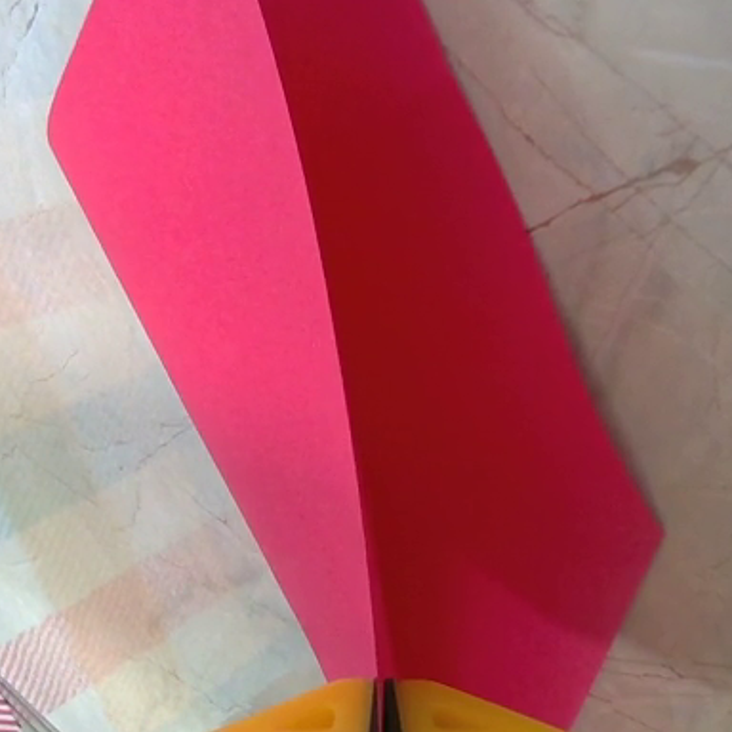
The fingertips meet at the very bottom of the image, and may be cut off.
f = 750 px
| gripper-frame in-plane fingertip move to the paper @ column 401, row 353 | right 0.2 cm; up 4.1 cm |
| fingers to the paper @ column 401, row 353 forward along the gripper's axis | 1.7 cm |
